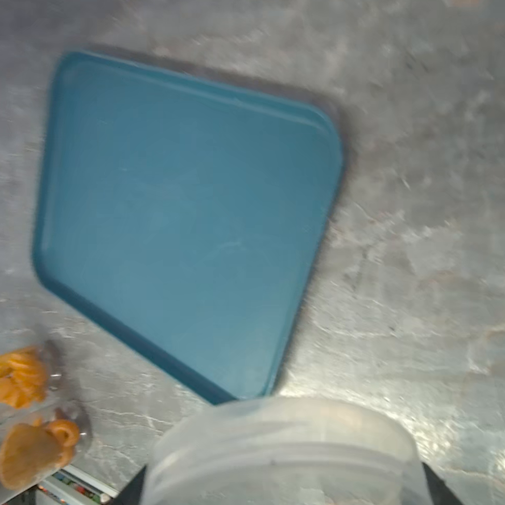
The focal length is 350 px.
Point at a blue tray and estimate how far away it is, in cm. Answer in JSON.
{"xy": [191, 171], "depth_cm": 28.3}
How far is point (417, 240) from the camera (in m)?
0.216
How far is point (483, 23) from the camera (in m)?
0.192
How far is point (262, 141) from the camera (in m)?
0.253
